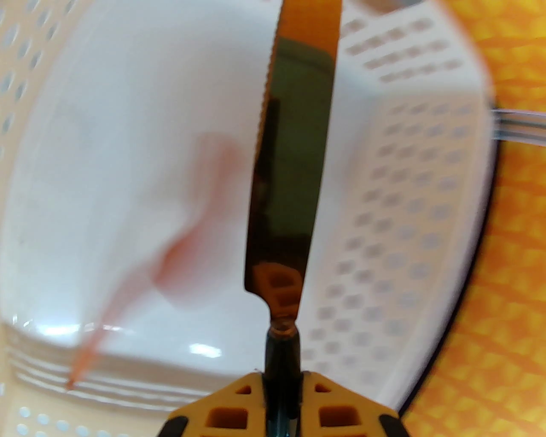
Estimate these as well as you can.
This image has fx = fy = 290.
From the camera, how far is the point at (x=377, y=341)?

roughly 130 mm

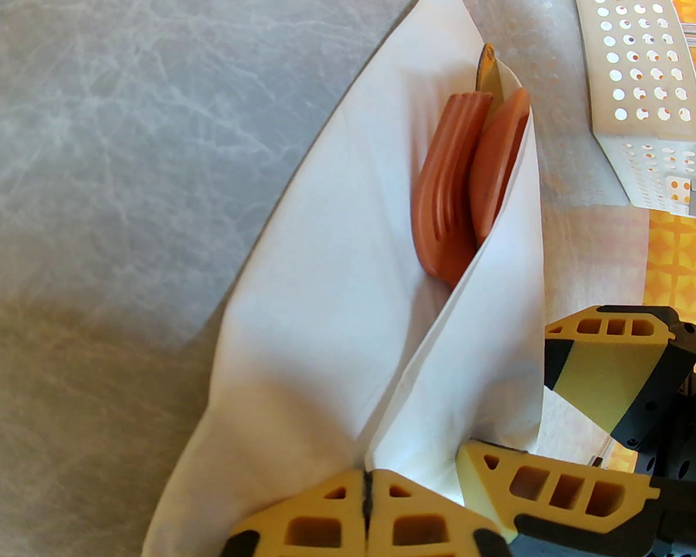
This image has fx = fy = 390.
From the camera, how far is the point at (x=640, y=414)?

roughly 116 mm

